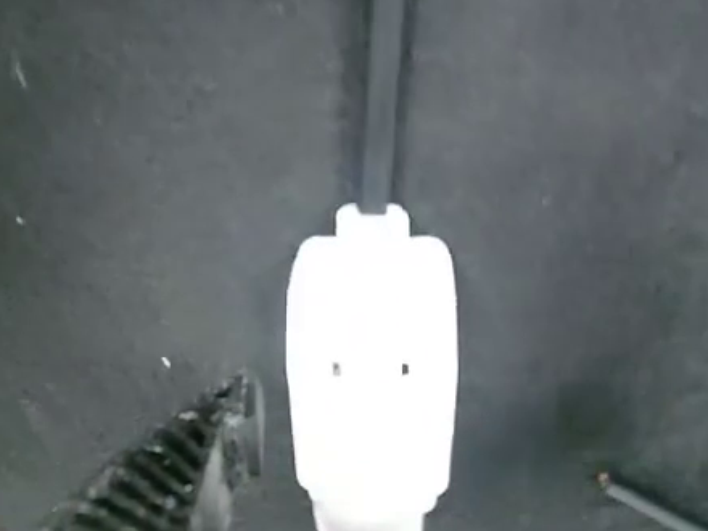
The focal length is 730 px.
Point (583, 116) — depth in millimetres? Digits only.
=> 126
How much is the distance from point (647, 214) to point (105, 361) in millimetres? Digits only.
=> 111
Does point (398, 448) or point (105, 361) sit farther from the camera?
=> point (105, 361)
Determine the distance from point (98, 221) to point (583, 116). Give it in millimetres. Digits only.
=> 89
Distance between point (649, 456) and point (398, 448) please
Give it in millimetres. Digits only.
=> 61
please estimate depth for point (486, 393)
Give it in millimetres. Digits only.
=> 152
